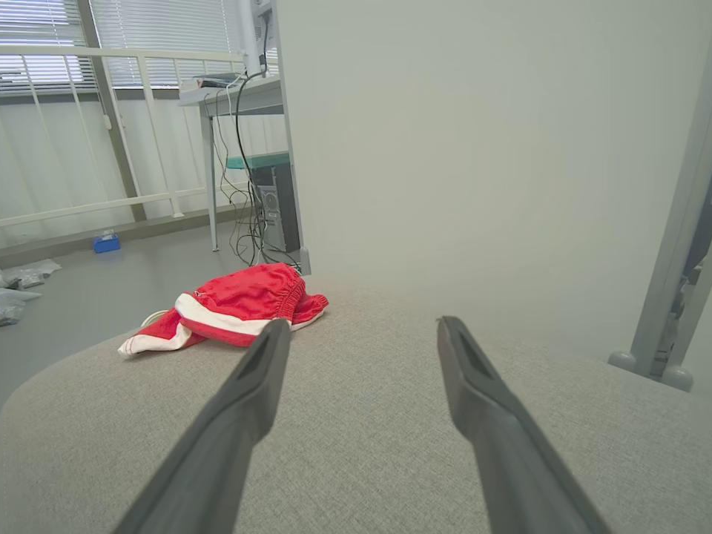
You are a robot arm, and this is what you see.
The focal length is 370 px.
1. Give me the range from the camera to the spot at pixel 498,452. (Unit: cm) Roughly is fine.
Approx. 7 cm.
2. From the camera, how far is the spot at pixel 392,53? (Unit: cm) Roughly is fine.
Approx. 77 cm.
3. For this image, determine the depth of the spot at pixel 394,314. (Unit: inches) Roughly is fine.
Approx. 19 in.
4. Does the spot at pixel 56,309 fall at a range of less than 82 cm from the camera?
No.
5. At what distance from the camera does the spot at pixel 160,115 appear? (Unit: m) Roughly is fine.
Approx. 2.50 m.
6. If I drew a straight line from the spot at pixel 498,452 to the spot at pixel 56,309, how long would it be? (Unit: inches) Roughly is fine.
Approx. 74 in.
